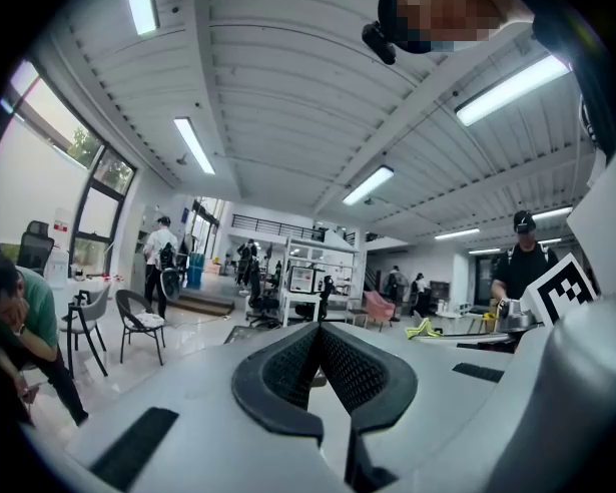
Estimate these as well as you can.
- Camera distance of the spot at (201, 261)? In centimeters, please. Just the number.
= 389.7
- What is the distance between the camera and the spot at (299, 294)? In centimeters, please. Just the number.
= 259.0
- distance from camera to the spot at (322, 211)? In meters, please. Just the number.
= 3.988
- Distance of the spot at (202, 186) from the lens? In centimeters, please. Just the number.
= 326.6
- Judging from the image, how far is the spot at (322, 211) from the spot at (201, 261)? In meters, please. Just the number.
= 3.694
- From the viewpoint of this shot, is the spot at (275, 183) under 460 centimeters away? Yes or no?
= Yes
